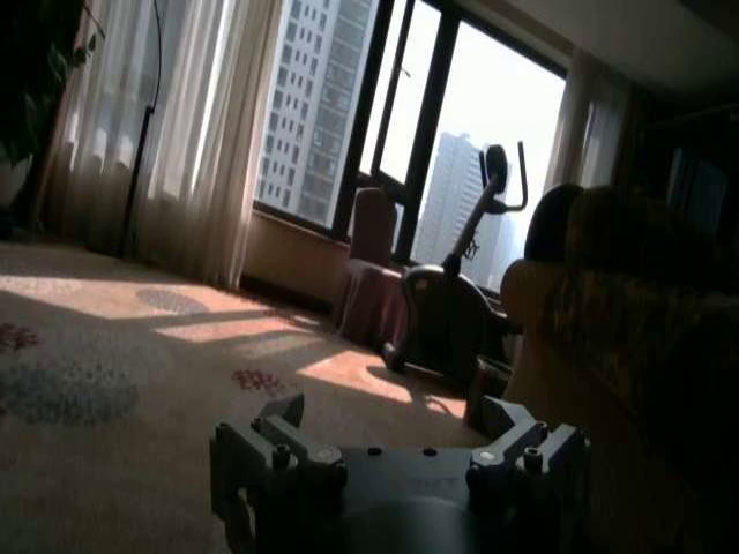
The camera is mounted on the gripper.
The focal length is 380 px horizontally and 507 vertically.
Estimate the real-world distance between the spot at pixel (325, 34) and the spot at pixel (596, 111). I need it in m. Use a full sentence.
From the spot at pixel (325, 34) to the spot at pixel (596, 111) it is 2.58 metres.
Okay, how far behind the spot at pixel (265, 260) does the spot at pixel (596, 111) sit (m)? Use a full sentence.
Taking the spot at pixel (265, 260) as the reference, the spot at pixel (596, 111) is farther away by 0.55 metres.
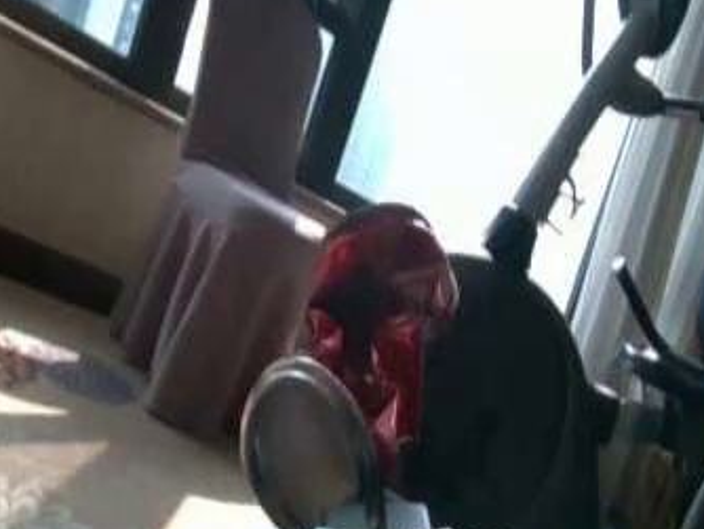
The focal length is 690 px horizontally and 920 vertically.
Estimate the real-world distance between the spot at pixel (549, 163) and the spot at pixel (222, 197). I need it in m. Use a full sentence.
From the spot at pixel (549, 163) to the spot at pixel (222, 197) it is 0.75 metres.
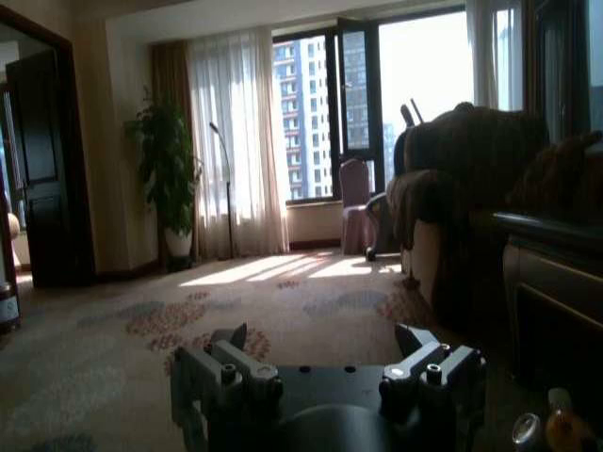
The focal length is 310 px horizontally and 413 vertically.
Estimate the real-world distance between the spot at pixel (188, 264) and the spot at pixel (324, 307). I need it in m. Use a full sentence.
From the spot at pixel (188, 264) to the spot at pixel (324, 307) it is 2.34 metres.
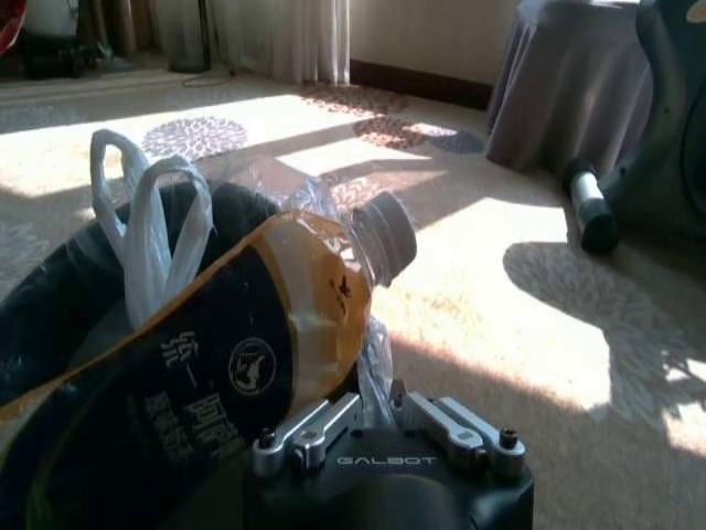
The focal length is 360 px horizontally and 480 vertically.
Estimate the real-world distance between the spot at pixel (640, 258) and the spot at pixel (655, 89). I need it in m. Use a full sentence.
From the spot at pixel (640, 258) to the spot at pixel (655, 89) it is 0.32 metres.
